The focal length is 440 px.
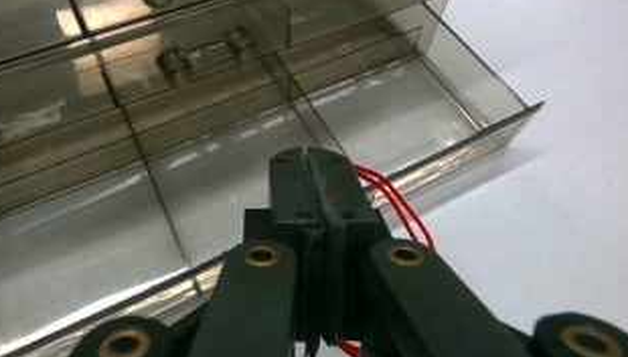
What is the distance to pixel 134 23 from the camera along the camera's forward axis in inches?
5.23

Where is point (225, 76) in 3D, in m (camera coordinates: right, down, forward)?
(-0.042, -0.049, 0.205)

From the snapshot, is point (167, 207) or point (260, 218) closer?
point (260, 218)

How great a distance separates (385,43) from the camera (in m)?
0.225

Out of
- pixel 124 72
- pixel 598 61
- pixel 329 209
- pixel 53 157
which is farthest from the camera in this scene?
pixel 598 61

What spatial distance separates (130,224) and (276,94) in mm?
89

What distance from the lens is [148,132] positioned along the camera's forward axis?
0.631ft

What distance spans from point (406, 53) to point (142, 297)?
0.566ft

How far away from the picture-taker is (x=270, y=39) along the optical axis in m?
0.168

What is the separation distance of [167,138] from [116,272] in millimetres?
62

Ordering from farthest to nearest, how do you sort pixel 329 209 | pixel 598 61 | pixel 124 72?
pixel 598 61 > pixel 124 72 > pixel 329 209

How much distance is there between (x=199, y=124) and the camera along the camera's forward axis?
19.7 cm

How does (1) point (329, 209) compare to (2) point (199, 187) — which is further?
(2) point (199, 187)

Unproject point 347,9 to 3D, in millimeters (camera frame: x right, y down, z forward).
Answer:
(13, -69, 177)

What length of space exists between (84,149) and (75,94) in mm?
50

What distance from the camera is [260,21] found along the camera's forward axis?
6.24 inches

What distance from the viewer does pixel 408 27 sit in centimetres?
21.8

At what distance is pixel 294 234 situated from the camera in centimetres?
8.0

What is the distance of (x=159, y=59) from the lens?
148 mm

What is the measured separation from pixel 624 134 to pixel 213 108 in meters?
0.192

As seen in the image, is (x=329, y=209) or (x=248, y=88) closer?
(x=329, y=209)

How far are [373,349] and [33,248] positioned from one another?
0.484 ft

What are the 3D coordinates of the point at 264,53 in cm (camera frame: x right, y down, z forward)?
(-2.0, -5.0, 17.2)
